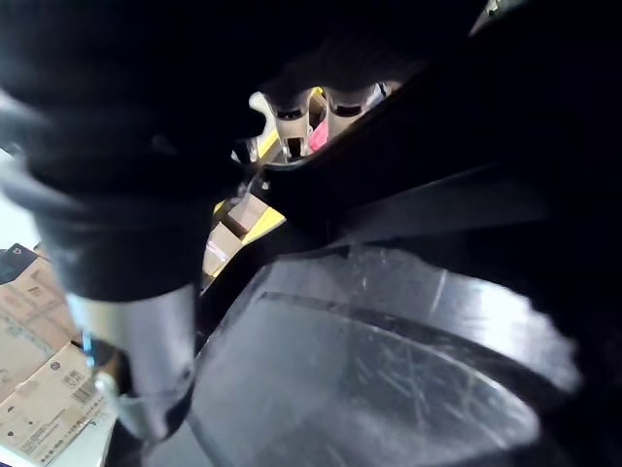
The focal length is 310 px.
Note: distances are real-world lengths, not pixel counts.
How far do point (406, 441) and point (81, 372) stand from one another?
4.728 feet

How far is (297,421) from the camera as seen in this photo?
104 mm

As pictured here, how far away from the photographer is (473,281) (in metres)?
0.080

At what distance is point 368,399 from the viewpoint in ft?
0.271

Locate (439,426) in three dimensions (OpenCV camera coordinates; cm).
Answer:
(3.2, 4.0, 6.9)

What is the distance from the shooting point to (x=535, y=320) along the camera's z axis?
0.221 ft

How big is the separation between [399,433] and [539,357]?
1.37 inches

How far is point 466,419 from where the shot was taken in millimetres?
66

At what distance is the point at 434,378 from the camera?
7.3cm

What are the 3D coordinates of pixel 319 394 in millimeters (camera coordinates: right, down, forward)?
(7, 46, 98)

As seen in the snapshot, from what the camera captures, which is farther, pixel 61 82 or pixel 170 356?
pixel 170 356

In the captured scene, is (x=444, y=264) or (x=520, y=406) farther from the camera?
(x=444, y=264)

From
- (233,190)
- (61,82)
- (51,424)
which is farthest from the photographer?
(51,424)

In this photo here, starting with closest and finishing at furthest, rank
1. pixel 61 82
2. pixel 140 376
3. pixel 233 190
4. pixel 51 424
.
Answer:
pixel 61 82, pixel 233 190, pixel 140 376, pixel 51 424

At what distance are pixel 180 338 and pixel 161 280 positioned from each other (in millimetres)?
23

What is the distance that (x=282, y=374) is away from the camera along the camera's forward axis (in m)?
0.129

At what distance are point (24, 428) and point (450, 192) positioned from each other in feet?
4.811

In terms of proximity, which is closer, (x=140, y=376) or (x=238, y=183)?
(x=238, y=183)

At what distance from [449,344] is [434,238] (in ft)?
0.107

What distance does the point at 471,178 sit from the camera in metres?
0.087

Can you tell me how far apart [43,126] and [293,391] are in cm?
10.4

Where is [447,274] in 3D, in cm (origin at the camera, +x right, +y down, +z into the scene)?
(4.2, 0.7, 8.6)

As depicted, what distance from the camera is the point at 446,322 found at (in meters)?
0.080
